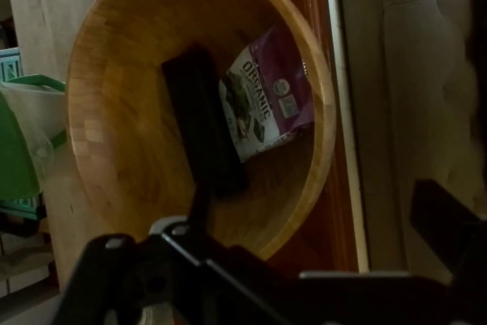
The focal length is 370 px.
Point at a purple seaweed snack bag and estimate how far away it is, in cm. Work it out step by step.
Position in the image: (264, 87)
Endpoints: (246, 47), (284, 143)
Apparent size = sqrt((284 - 246)^2 + (143 - 47)^2) = 103 px
Physical size ≈ 8.6 cm
Depth = focal length * physical size / apparent size = 370 * 8.6 / 103 = 30.9 cm
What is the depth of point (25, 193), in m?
0.591
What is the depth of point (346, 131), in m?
0.688
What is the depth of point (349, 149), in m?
0.696
